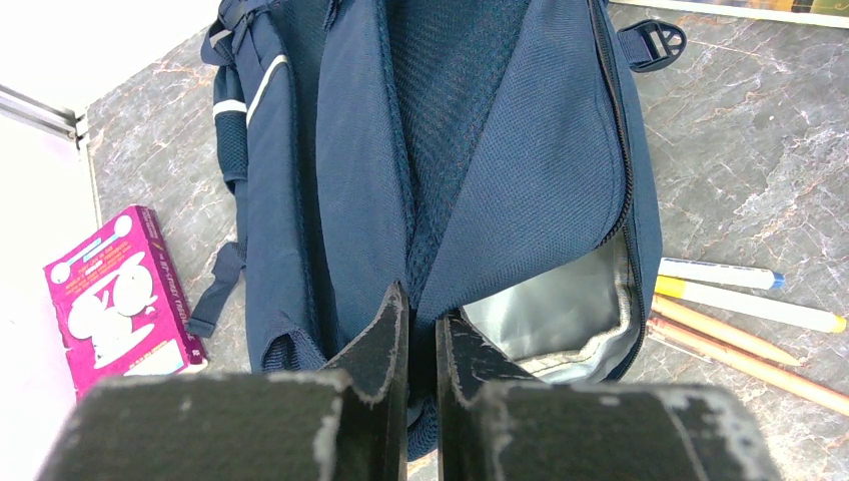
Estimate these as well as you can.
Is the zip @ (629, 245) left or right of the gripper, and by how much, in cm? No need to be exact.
right 12 cm
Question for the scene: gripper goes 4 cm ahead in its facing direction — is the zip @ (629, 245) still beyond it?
yep
